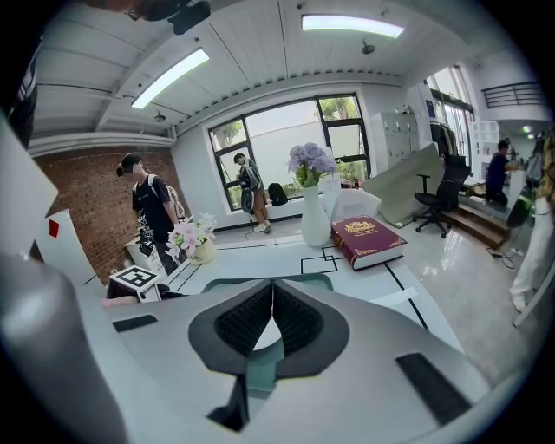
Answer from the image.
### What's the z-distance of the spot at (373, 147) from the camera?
217 cm

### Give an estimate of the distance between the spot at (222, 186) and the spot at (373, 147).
358 cm

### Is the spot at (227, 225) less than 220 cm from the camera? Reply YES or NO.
NO

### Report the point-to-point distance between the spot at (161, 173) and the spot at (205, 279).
348 cm

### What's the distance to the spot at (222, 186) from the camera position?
313 cm

